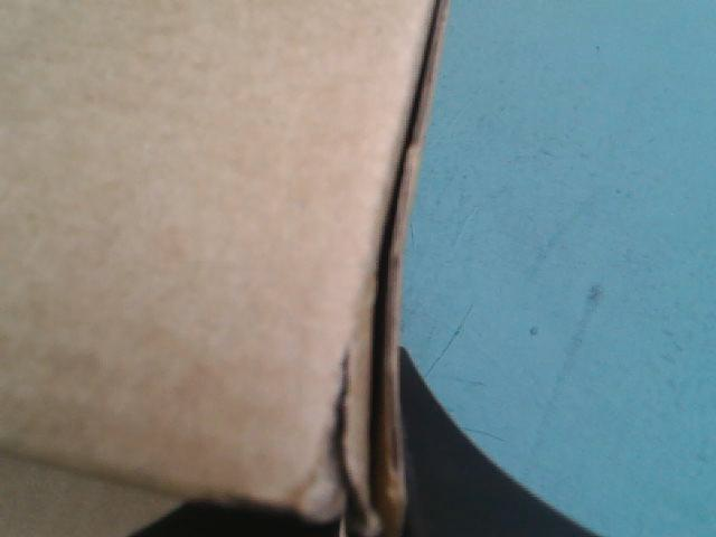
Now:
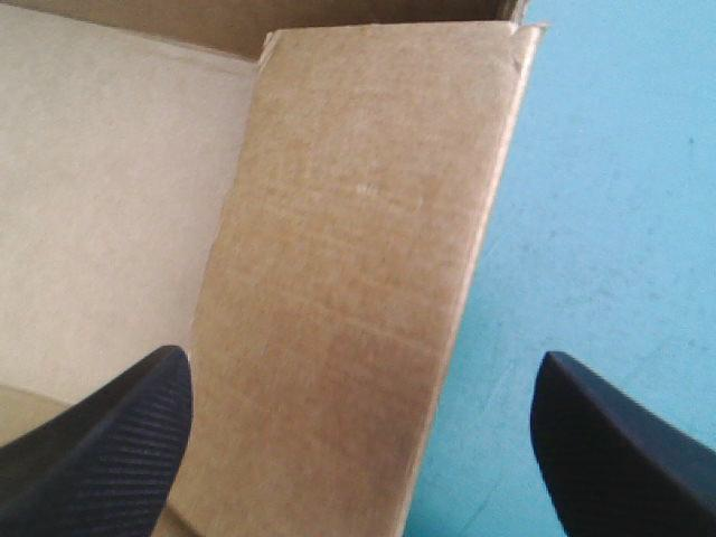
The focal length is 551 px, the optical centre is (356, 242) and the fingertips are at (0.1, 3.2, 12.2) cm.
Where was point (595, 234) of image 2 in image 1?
[534, 109]
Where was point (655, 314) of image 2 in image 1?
[586, 169]
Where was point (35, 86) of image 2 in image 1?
out of view
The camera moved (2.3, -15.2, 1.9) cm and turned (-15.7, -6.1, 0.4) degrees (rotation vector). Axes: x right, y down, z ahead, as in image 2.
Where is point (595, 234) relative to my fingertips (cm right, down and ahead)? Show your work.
In image 1: (534, 109)
Lens distortion: small
Corrected for the turn = (534, 109) rotated by (15.7, 6.1, -0.4) degrees = (626, -79)
Parallax in y = -79 − 234 = -313 px
Pixels from centre = -79 − 242 = -321 px
Depth = (focal length × move down − pixels from centre × move ahead) ÷ parallax = (551 × (-15.2) − (-321) × 1.9) ÷ (-313) = (-8375.2 − (-609.9)) ÷ (-313) = -7765.3 ÷ (-313) = 24.8 cm
Right of the camera = (x − centre x) × depth ÷ focal length = (595 − 356) × 24.8 ÷ 551 = 10.8 cm
Down from the camera = (y − centre y) × depth ÷ focal length = (234 − 242) × 24.8 ÷ 551 = -0.4 cm
Offset = (right, down, depth) − fingertips = (10.8, -0.4, 24.8) − (0.1, 3.2, 12.2) = (10.7, -3.6, 12.6) cm
If I closed now, would that point be between the fingertips? no
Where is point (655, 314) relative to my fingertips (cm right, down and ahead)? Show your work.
In image 1: (586, 169)
Lens distortion: small
Corrected for the turn = (586, 169) rotated by (15.7, 6.1, -0.4) degrees = (680, -6)
Parallax in y = -6 − 314 = -320 px
Pixels from centre = -6 − 242 = -248 px
Depth = (focal length × move down − pixels from centre × move ahead) ÷ parallax = (551 × (-15.2) − (-248) × 1.9) ÷ (-320) = (-8375.2 − (-471.2)) ÷ (-320) = -7904 ÷ (-320) = 24.7 cm
Right of the camera ≈ 13.2 cm
Down from the camera ≈ 3.2 cm
Offset = (right, down, depth) − fingertips = (13.2, 3.2, 24.7) − (0.1, 3.2, 12.2) = (13.1, 0.0, 12.5) cm
If I closed now, would that point be between the fingertips? no
